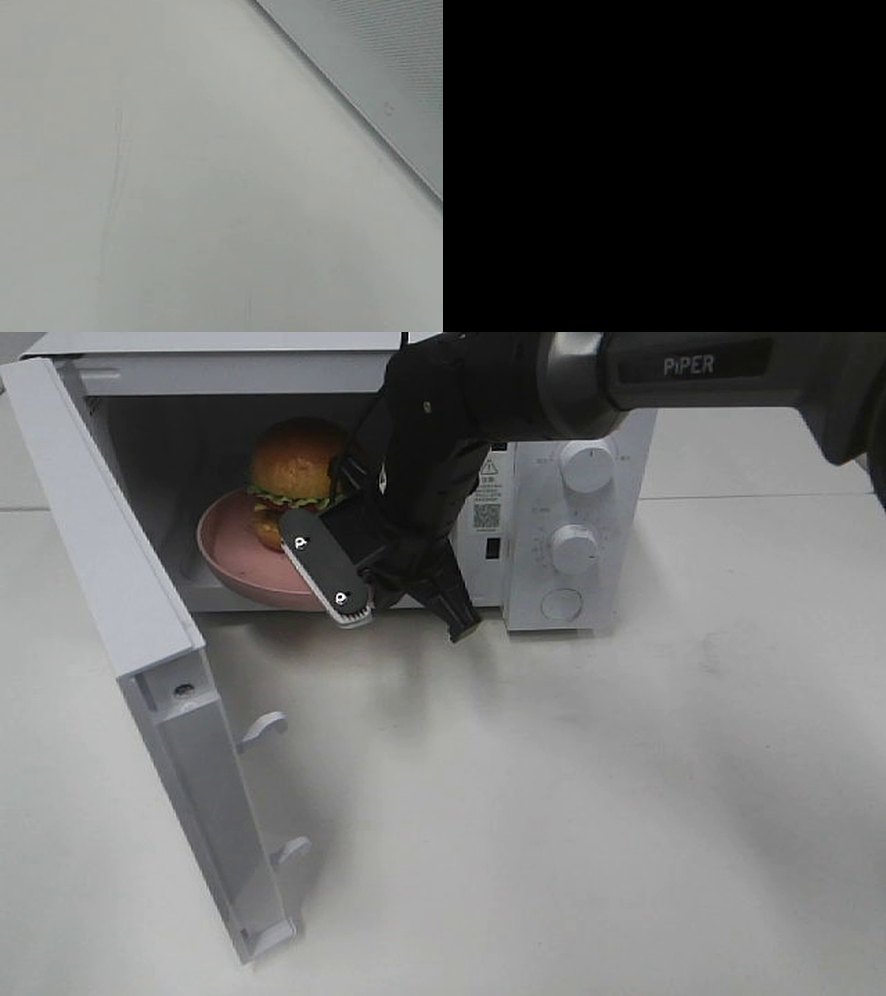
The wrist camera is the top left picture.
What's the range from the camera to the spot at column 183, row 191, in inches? 19.2 in
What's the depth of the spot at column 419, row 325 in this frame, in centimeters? 43.8 cm
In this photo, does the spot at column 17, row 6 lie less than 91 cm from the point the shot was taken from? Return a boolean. True
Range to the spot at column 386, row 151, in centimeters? 51.3 cm
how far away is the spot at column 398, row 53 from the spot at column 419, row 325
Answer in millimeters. 146 mm
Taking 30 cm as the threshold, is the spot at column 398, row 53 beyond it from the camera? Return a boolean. True
